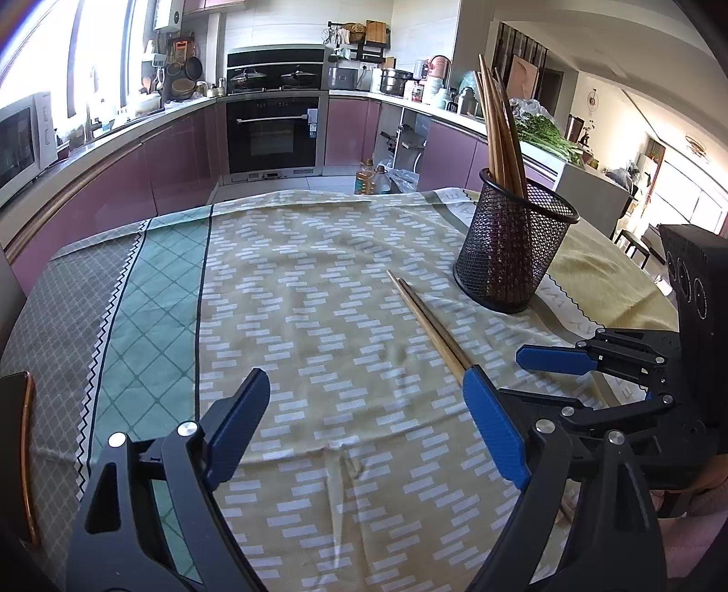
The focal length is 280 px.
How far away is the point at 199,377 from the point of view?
142 millimetres

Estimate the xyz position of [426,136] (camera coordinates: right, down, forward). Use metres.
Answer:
(0.342, -0.899, 1.396)

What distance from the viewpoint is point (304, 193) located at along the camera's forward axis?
1.017ft

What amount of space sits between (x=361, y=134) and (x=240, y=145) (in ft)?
3.394

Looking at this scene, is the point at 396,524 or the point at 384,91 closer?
the point at 396,524

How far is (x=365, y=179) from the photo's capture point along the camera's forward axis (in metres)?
1.787

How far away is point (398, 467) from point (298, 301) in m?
0.131

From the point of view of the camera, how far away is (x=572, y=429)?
0.303ft

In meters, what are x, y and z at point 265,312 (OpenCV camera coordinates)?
(-0.070, 0.013, 0.187)

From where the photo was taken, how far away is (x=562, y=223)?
0.160 m

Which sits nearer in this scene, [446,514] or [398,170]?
[446,514]

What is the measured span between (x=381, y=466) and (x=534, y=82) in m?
4.316

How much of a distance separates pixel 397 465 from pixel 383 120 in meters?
2.169

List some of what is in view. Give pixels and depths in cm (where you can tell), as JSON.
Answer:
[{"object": "black mesh holder", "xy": [510, 255]}, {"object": "patterned tablecloth", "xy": [296, 273], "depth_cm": 22.1}]

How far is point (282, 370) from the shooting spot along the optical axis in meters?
0.157

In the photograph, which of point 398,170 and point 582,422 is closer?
point 582,422

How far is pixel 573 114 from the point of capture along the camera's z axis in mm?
2791

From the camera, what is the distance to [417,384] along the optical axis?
0.162 m
